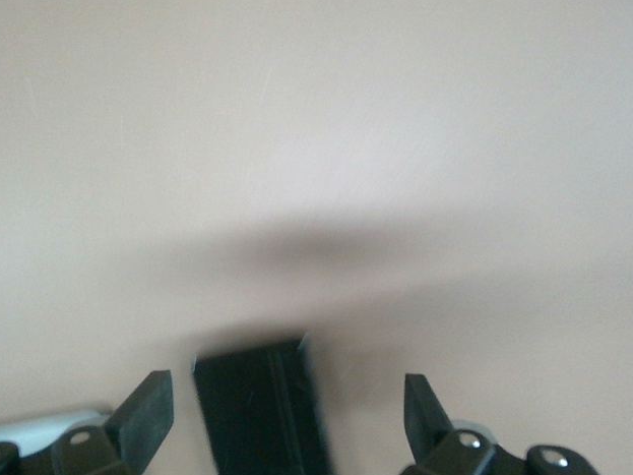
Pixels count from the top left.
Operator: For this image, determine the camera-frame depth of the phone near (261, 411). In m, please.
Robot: about 0.233 meters
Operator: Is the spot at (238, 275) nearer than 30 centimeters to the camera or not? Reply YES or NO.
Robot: YES
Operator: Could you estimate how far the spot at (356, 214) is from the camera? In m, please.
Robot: about 0.234 meters
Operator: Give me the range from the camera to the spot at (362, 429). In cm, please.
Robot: about 24.1 centimeters
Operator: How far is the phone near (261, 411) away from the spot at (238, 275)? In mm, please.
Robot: about 82 millimeters
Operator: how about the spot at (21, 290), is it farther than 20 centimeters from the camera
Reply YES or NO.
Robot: YES
